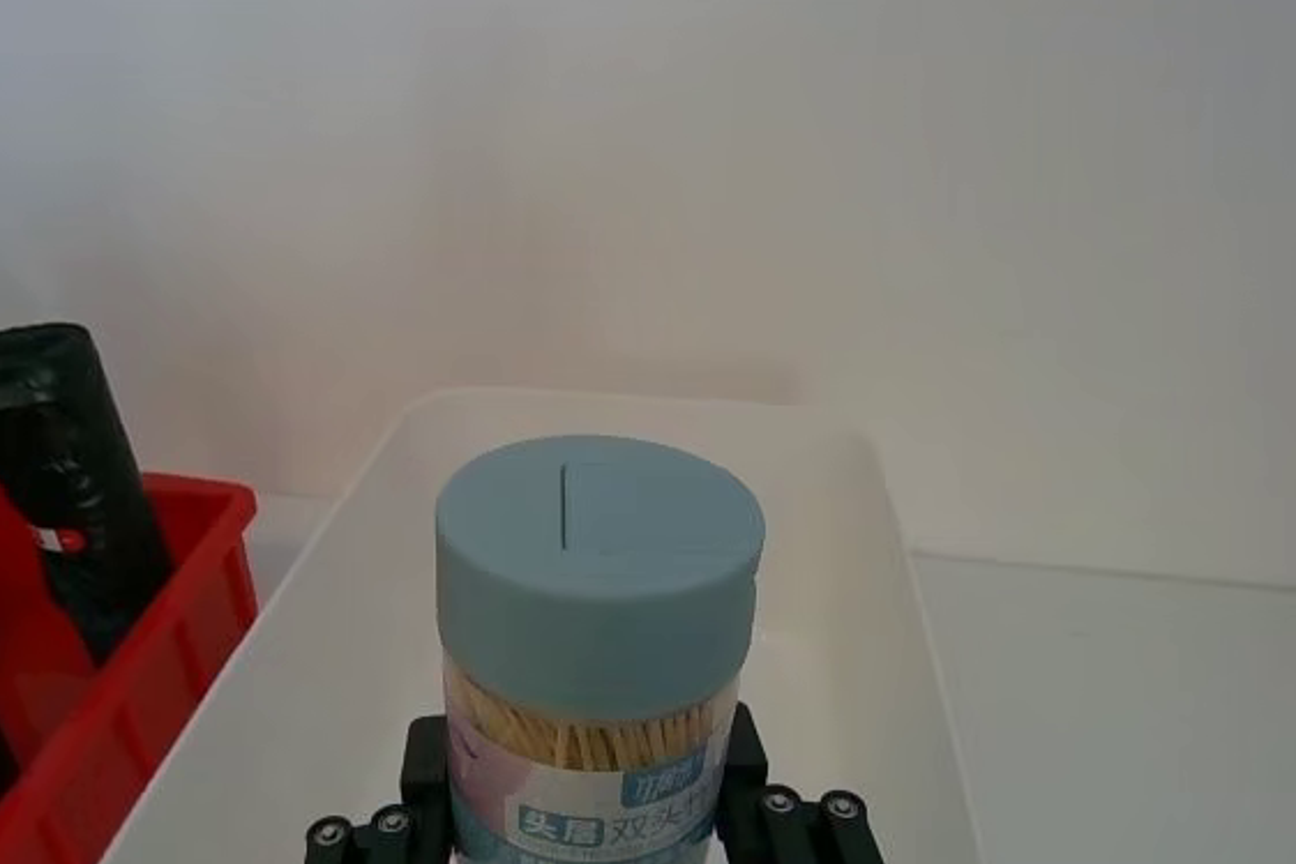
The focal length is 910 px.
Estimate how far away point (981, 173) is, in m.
0.371
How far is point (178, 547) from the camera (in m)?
0.414
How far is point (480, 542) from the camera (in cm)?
11.2
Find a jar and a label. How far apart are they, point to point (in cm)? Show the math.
Jar: pixel (596, 558), depth ≈ 10.9 cm
Label: pixel (566, 851), depth ≈ 12.4 cm
Offset across the image ≈ 4.2 cm
Depth offset = 12.4 - 10.9 = 1.5 cm
Total distance = sqrt(offset across the image^2 + depth offset^2) = sqrt(4.2^2 + 1.5^2) = 4.5 cm
